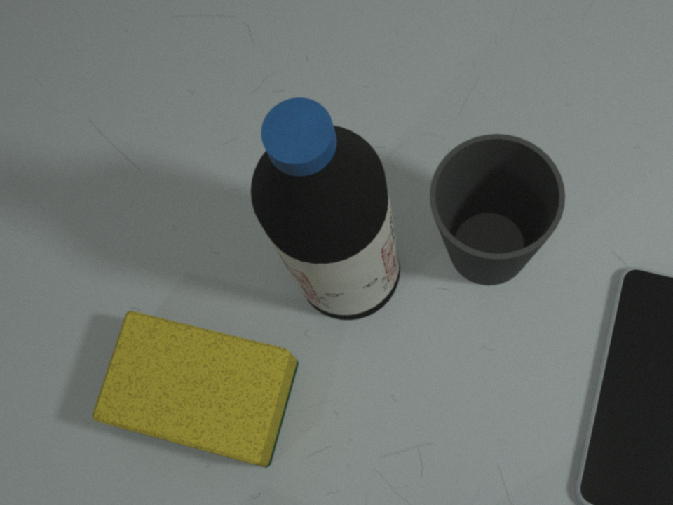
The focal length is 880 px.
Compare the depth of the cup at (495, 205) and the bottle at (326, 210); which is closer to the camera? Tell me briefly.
The bottle is nearer.

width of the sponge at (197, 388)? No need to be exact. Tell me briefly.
Just about 0.07 metres.

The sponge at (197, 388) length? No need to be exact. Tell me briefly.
It measures roughly 0.11 metres.

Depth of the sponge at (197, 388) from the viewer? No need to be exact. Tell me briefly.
Somewhere near 0.51 metres.

